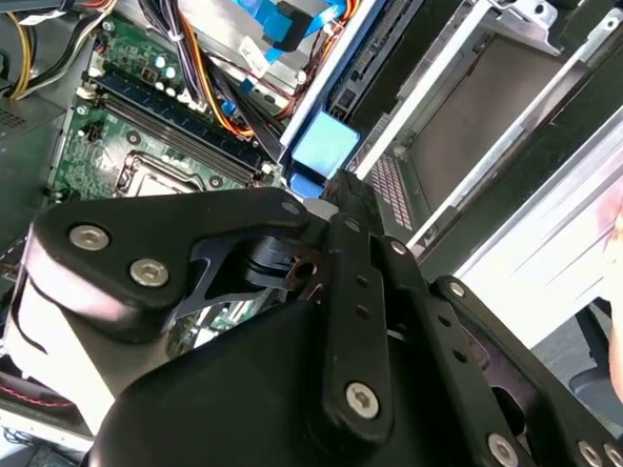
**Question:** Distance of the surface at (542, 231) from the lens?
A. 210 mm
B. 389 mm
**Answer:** B

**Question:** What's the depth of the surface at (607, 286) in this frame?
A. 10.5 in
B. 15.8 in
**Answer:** B

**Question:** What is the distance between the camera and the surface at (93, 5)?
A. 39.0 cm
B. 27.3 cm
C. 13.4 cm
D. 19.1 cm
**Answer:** B

